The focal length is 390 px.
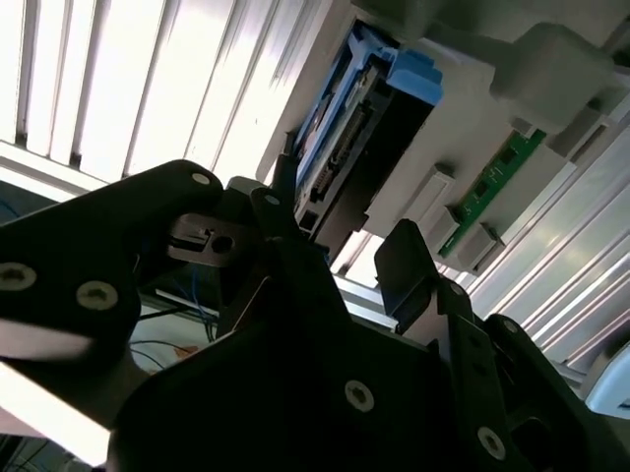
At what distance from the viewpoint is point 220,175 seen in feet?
1.012

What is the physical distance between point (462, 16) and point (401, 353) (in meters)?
0.237

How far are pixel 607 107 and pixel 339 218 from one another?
243mm

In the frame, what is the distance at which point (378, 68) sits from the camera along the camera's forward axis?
12.7 centimetres

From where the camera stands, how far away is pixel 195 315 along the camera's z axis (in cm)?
133.5

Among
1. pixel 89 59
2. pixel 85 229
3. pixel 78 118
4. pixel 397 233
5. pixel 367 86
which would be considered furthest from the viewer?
pixel 78 118

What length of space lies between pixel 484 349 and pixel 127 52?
0.919 feet

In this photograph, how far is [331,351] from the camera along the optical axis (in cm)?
6.9

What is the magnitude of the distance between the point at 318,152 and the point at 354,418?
124mm

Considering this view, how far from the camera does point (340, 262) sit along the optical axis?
1.161ft

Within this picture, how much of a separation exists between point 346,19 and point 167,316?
129.4 cm

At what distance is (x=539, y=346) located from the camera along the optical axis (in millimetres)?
407

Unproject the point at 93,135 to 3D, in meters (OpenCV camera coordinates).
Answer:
(-0.167, -0.075, 0.292)

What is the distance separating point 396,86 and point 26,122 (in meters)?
0.301

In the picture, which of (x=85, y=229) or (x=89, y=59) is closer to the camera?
(x=85, y=229)

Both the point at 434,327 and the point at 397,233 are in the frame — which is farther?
the point at 397,233

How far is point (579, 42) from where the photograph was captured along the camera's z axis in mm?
124

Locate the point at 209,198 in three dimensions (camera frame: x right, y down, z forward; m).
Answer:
(-0.028, -0.010, 0.104)

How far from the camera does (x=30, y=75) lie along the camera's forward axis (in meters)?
0.269

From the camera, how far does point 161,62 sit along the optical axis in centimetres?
26.3

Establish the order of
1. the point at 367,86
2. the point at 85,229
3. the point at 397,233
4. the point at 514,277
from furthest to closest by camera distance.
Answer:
1. the point at 514,277
2. the point at 397,233
3. the point at 367,86
4. the point at 85,229

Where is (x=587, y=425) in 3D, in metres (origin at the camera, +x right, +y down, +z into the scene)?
(0.062, 0.044, 0.088)

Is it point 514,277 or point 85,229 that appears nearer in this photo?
point 85,229
